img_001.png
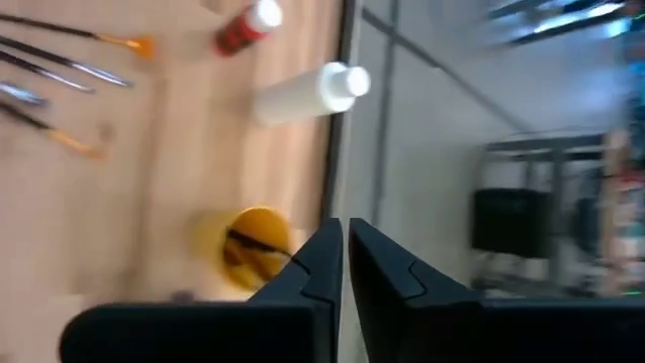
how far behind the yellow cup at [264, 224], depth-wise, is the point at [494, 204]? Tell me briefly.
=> The point at [494, 204] is farther by 2.13 metres.
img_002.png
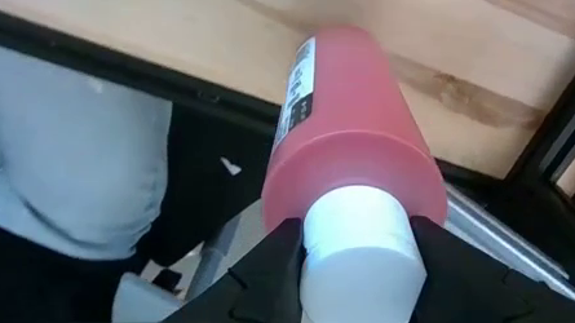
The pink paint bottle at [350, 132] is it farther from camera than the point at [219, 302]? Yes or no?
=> Yes
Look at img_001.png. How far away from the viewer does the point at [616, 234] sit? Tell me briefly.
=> It's about 2.09 metres away.
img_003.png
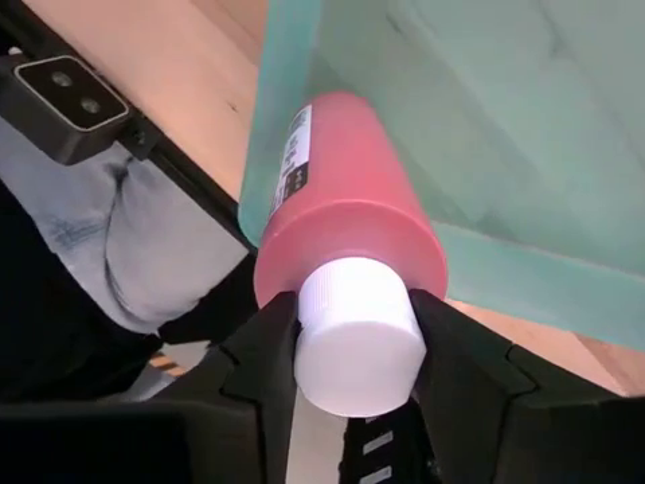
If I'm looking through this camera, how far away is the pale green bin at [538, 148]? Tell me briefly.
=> It's 0.23 metres away.
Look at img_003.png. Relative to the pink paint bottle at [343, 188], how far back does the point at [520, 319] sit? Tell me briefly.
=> Around 0.17 metres, I think.
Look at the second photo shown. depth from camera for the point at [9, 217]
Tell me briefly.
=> It's 0.46 metres away.
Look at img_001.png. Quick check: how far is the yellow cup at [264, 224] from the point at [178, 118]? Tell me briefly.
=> The distance is about 0.15 metres.
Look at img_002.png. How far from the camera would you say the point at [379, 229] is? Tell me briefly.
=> It's roughly 0.09 metres from the lens.
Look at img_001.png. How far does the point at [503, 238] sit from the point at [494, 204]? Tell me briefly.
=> That's roughly 0.25 metres.
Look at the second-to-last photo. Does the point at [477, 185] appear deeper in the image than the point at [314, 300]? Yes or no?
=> Yes
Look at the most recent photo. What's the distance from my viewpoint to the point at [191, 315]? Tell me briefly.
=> 0.64 metres.
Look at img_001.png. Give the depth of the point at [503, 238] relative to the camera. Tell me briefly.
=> Depth: 2.40 metres.
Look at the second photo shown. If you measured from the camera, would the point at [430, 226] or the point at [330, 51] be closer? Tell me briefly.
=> the point at [430, 226]
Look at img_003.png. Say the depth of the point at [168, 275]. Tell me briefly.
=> 0.46 metres, roughly.
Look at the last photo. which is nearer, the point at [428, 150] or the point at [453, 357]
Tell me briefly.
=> The point at [453, 357], it seems.
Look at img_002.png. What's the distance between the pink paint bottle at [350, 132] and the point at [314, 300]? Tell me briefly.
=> Just about 0.04 metres.
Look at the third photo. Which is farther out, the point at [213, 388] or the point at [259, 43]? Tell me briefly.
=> The point at [259, 43].
